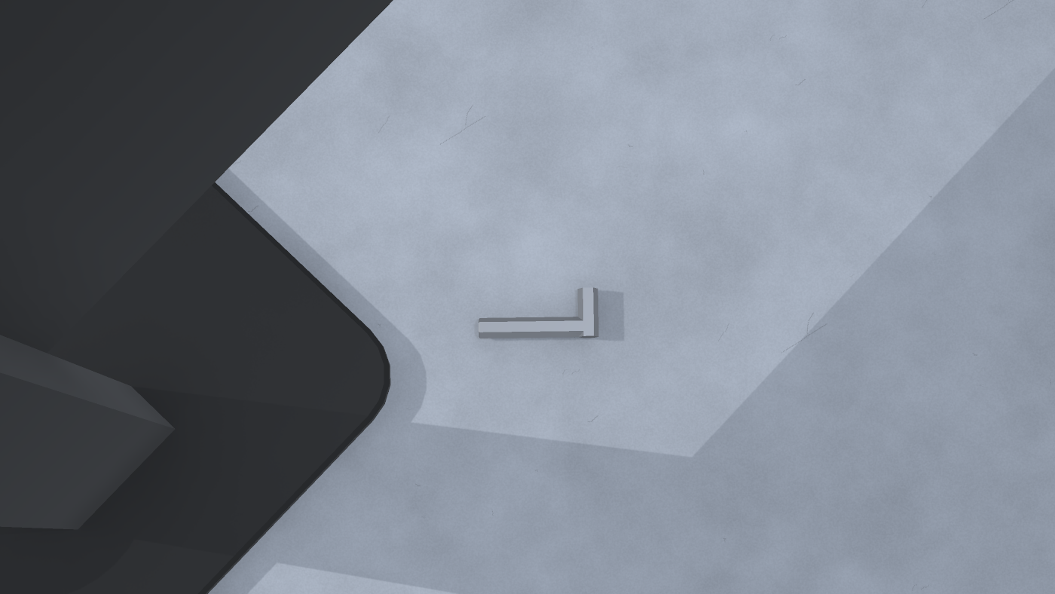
viewer distance to the hex key near (548,325) ... 30 in
viewer distance to the spot at (356,358) ... 30 in
viewer distance to the spot at (41,342) ... 24 in
viewer distance to the spot at (312,416) ... 30 in
